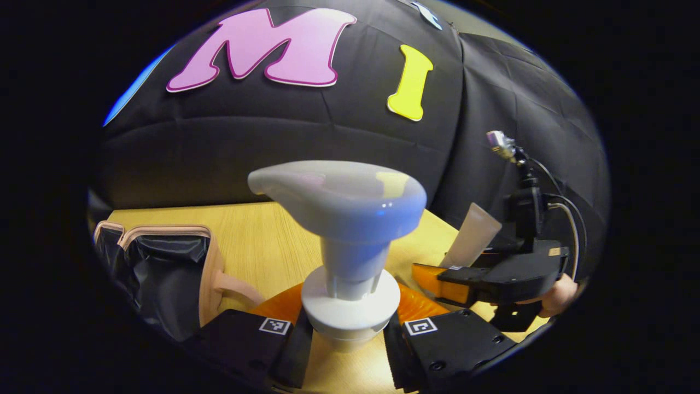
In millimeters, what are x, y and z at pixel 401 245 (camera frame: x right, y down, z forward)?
(114, 112, 369)

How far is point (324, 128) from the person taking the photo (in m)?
0.357

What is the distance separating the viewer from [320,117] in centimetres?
33.5

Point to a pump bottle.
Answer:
(344, 230)

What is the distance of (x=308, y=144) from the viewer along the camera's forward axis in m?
0.366

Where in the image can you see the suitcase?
(164, 267)

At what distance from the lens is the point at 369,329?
69 millimetres

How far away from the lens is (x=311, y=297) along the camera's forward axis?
8.2cm

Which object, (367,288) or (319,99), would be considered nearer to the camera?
(367,288)

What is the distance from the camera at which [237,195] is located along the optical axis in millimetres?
359

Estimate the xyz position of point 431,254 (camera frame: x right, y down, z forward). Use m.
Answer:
(0.185, 0.137, 0.352)

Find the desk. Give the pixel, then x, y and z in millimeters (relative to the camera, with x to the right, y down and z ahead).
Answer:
(262, 230), at (-186, 69, 335)

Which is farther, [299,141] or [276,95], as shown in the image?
[299,141]

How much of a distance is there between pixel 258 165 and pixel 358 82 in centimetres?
31.2

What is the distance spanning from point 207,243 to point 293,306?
0.199 meters

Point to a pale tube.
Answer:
(472, 235)

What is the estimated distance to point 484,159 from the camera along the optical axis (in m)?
0.554

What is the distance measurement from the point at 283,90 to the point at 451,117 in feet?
2.003

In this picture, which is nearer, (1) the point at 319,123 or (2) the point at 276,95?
(2) the point at 276,95

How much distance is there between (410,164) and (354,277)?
0.556 meters

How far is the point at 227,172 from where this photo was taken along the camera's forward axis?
1.022ft
